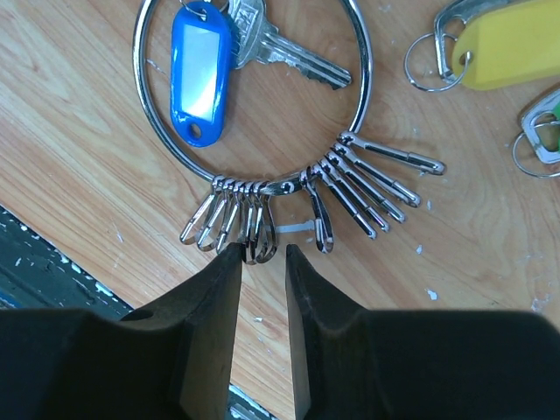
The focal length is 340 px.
Pushing the yellow tag located at <512, 41> from its right side in the image, would it travel toward the middle or the edge of the photo? Answer in JSON.

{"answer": "the middle"}

To bring the yellow tag located at <512, 41> horizontally closer to the blue tag located at <201, 37>, is moving it rightward in the image the wrong way? Answer in JSON.

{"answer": "yes"}

